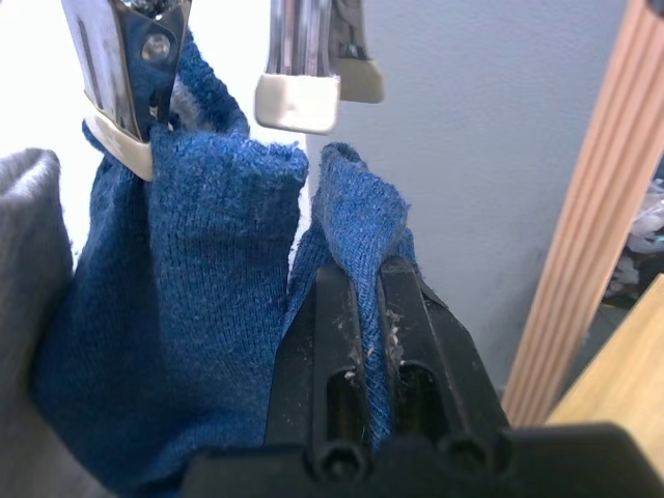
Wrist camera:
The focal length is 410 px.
**Judging from the image, how far is the surface at column 371, row 389 from the blue sock @ column 357, row 223 in meters?**
0.036

**Along the viewing direction, how far away is the blue sock @ column 357, row 223 in meters?**
0.090

**For this photo, is the surface at column 371, row 389 or the surface at column 333, row 232 closer to the camera?**
surface at column 371, row 389

**I need to know which is nearer the camera, the surface at column 191, row 268 or the surface at column 377, row 313.**
surface at column 377, row 313

